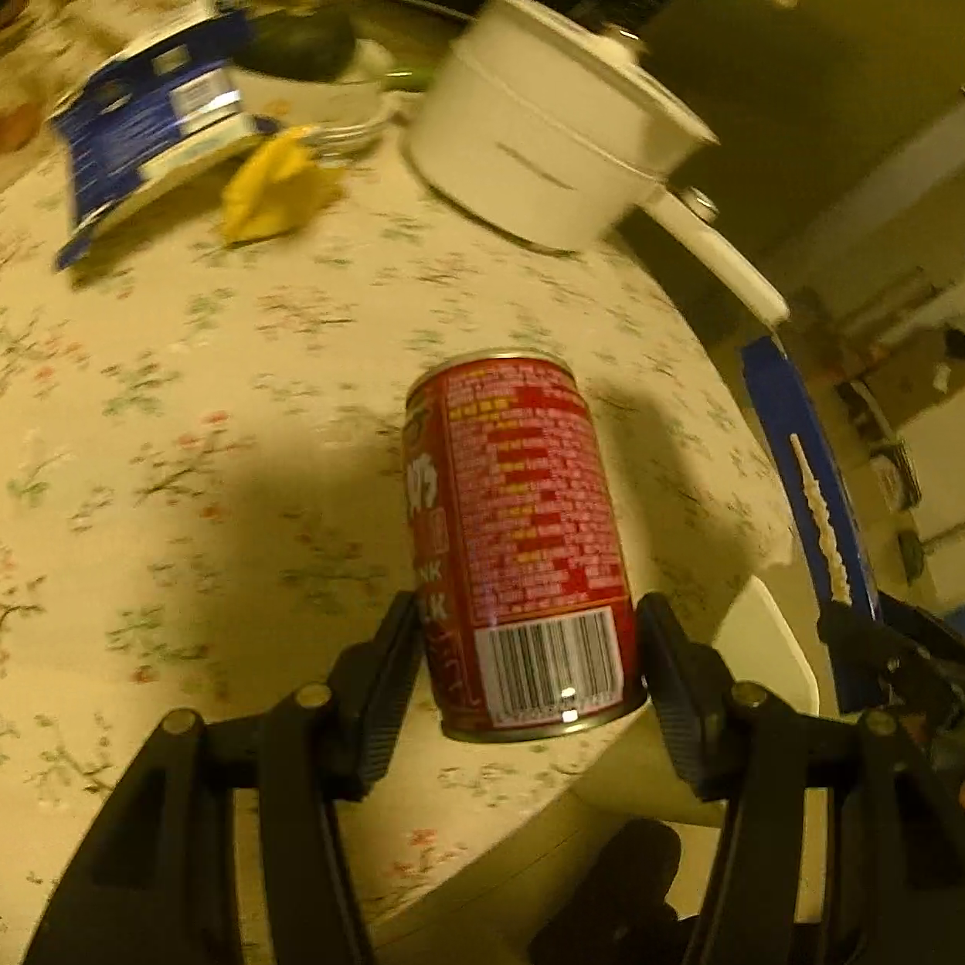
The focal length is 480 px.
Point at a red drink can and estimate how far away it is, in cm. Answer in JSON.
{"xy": [522, 541], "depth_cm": 9.4}
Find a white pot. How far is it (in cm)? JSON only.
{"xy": [549, 132], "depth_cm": 26.2}
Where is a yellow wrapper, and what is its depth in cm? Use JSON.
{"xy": [275, 186], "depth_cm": 18.8}
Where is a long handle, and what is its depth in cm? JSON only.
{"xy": [719, 256], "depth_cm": 40.3}
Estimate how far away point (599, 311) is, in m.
0.387
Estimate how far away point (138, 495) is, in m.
0.144
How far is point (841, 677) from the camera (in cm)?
16.5
